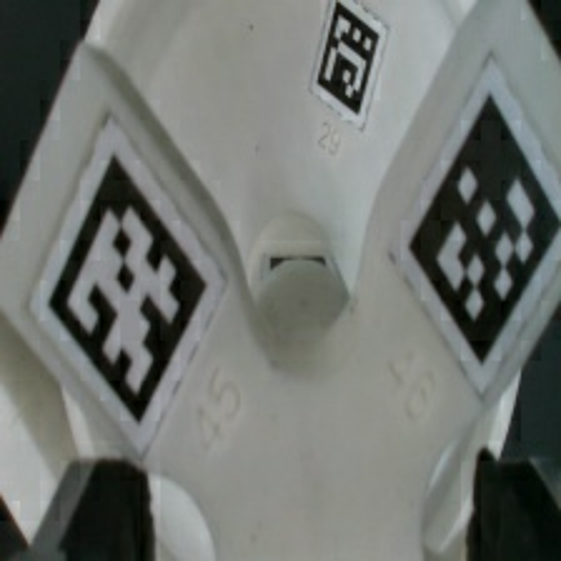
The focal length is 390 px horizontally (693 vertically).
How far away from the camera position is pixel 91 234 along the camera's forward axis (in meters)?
0.071

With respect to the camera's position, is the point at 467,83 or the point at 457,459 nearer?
the point at 467,83

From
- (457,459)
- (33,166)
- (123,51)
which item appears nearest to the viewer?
(33,166)

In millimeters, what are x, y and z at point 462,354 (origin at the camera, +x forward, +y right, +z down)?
(76, 34, 8)

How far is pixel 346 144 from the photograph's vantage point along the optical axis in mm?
172

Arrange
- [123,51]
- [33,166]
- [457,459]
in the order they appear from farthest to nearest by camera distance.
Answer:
[457,459] > [123,51] > [33,166]

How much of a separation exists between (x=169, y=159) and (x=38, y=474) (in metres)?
0.134

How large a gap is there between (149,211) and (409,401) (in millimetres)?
53

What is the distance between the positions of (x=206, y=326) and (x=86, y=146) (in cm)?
2.7

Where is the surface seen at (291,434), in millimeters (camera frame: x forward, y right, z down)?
(77, 1, 17)

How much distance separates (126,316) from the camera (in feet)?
0.240

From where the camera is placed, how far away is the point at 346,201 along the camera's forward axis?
0.176 m

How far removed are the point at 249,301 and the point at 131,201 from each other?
0.024m

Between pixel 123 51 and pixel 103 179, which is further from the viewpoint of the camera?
pixel 123 51

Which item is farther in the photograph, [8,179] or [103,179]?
[8,179]

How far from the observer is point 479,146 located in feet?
0.234

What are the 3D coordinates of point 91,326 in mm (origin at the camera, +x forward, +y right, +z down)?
(73, -36, 5)

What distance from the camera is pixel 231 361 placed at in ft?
0.245

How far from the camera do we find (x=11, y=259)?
0.233 ft

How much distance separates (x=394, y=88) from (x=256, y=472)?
125 millimetres

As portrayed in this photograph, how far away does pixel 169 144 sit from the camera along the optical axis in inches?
2.97

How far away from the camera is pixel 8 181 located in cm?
17.8

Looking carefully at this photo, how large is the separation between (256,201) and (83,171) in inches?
4.26
